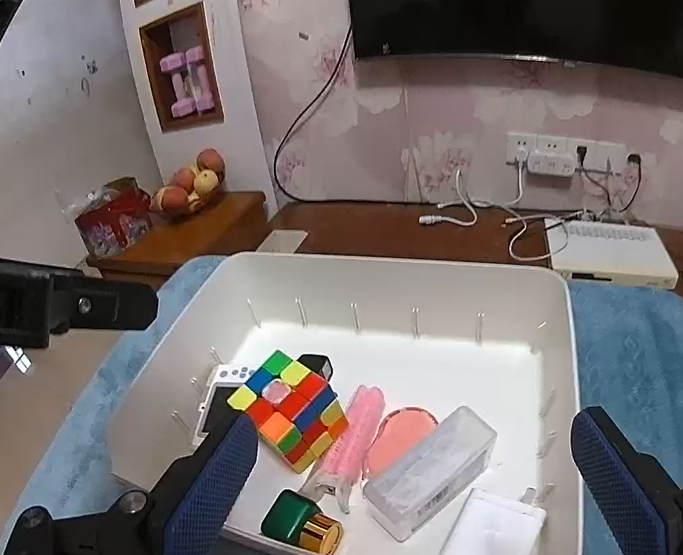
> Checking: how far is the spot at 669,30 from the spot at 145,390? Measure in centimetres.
116.3
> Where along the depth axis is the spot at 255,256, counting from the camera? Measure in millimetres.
392
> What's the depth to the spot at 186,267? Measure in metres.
0.574
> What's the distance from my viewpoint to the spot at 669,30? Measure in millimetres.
605
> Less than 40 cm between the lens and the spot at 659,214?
no
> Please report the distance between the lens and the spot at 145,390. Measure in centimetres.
29.6
